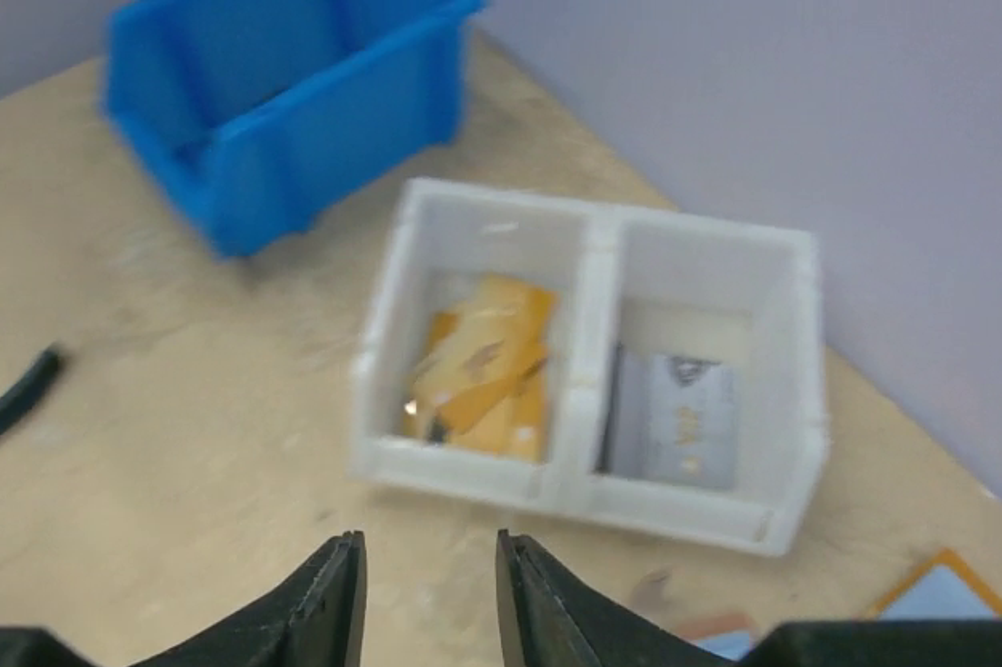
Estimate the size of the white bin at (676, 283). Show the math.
Physical span ~ 24.3 cm
Opposite edges: (366, 317), (823, 400)
Span in the image = sqrt((823 - 366)**2 + (400 - 317)**2) = 464 px
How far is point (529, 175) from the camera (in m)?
0.532
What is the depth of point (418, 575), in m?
0.399
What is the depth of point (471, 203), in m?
0.426
